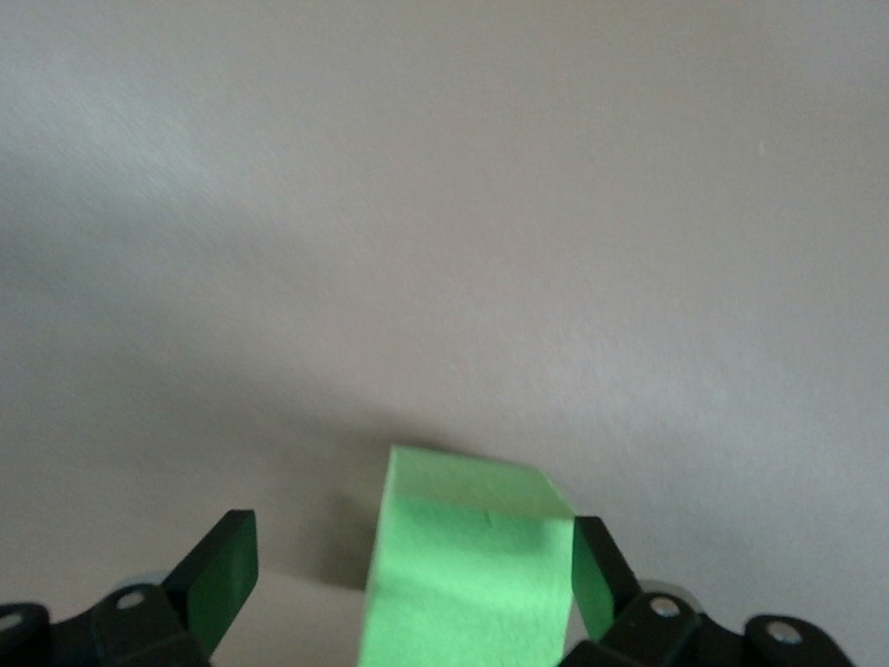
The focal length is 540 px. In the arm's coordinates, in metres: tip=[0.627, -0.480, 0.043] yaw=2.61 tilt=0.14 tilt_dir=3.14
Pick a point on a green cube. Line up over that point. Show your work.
Green cube: at (466, 570)
Spot straight below the gripper: (415, 543)
Error right in the image ≈ 0.013 m
Error up in the image ≈ -0.003 m
Image right, in the arm's axes = (cos(yaw), sin(yaw)) = (cos(2.61), sin(2.61)) = (-0.862, 0.507)
Image up, in the arm's axes = (-sin(yaw), cos(yaw)) = (-0.507, -0.862)
Move = error right × image right + error up × image up = 0.013 × (-0.862, 0.507) + (-0.003) × (-0.507, -0.862) = (-0.010, 0.009) m
New position = tip + move = (0.627, -0.480) + (-0.010, 0.009) = (0.617, -0.471) m
Distance to move = √((-0.010)² + 0.009²) = 0.013 m
Lined up before the move (within 0.02 m)? 0.013 < 0.02, so yes
